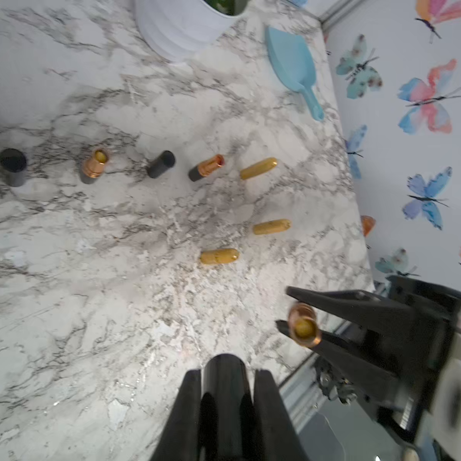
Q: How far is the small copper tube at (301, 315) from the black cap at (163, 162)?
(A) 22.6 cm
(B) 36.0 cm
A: (A)
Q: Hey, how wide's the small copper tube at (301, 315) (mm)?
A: 19 mm
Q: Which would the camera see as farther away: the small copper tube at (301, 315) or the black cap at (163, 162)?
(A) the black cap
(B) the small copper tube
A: (A)
